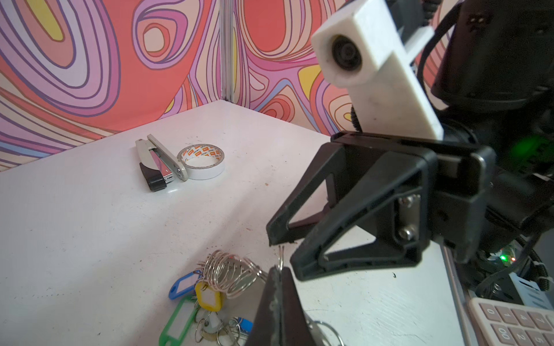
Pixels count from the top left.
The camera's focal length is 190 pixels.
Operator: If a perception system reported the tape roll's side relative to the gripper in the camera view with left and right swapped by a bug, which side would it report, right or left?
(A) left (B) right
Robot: B
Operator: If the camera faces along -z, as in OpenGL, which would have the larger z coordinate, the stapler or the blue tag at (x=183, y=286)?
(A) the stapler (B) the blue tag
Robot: B
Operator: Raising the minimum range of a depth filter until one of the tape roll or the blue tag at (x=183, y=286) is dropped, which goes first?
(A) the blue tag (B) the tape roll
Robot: A
